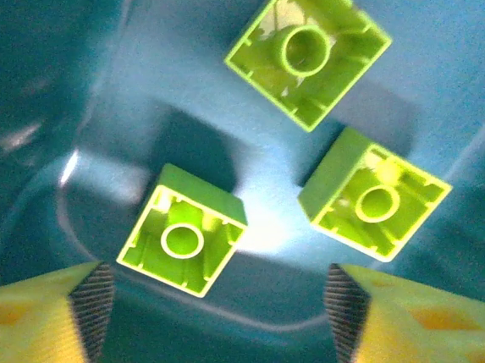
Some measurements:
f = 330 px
Question: gripper to the small green brick at pixel (365, 197) move?? left right up down fwd back
Answer in a sentence.
Answer: The fingertips need to go 50 millimeters right, 10 millimeters up and 28 millimeters forward.

